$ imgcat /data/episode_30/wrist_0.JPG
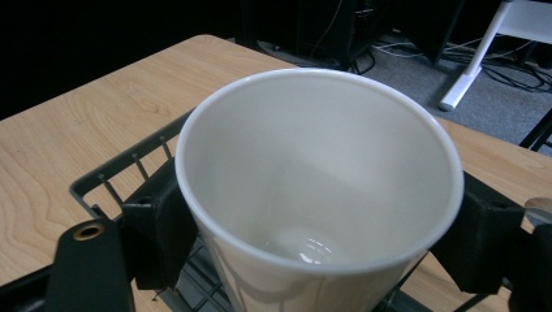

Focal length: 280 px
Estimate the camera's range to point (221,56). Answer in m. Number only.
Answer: 0.47
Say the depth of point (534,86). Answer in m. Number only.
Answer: 1.46
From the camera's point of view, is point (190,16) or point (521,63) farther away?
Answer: point (521,63)
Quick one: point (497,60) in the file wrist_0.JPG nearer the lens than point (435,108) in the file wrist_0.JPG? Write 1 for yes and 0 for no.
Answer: 0
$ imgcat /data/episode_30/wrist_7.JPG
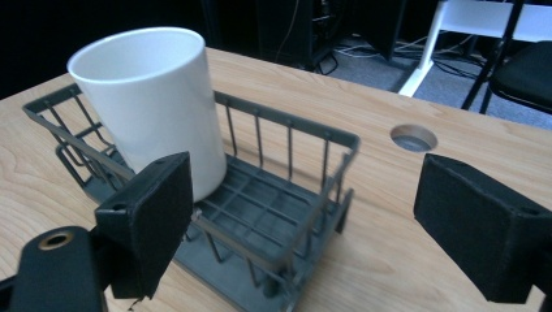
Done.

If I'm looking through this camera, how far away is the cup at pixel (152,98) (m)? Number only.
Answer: 0.14
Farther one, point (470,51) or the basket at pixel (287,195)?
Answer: point (470,51)
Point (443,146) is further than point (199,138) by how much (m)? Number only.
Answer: 0.13
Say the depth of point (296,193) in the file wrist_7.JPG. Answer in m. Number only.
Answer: 0.22
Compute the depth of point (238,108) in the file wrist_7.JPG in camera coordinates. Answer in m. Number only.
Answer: 0.21
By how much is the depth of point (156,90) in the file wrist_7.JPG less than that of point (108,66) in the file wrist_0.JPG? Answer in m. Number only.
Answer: 0.83
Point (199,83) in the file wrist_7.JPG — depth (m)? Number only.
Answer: 0.16
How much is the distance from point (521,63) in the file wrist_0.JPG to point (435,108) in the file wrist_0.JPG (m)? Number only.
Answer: 0.71
